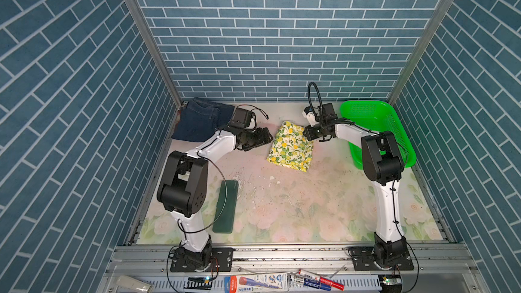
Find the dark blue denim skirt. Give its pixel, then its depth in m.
(198, 118), 1.087 m
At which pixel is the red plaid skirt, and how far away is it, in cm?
(179, 112), 112.3 cm
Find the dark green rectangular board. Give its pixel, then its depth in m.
(224, 221), 0.811 m
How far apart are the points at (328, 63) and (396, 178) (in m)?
0.652
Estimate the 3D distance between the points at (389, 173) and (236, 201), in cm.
57.1
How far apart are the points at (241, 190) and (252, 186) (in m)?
0.046
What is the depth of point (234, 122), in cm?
76.6
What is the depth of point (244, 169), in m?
0.979
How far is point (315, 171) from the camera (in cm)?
97.7
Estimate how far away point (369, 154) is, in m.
0.609
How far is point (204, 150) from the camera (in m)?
0.558
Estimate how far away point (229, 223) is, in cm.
81.3
